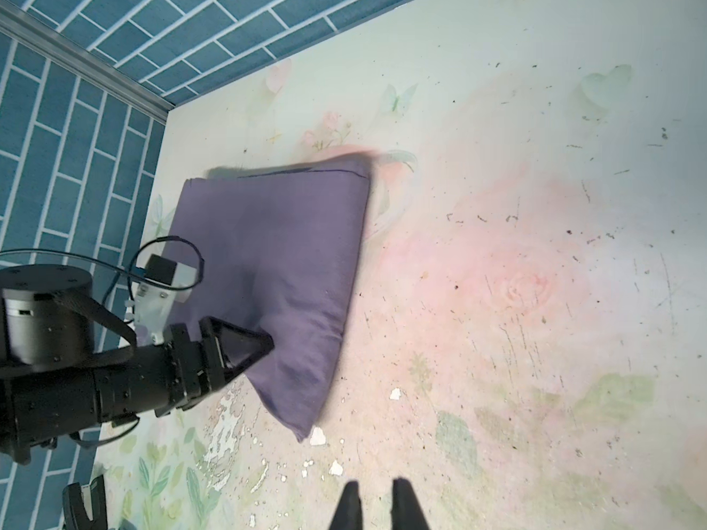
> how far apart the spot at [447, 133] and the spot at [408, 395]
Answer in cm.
23.7 cm
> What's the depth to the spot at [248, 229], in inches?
18.8 in
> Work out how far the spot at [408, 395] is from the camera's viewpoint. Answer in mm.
315 mm
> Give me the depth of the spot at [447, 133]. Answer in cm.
35.6 cm
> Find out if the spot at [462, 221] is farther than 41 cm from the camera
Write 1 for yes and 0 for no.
0
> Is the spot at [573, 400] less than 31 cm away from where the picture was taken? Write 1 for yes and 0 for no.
1
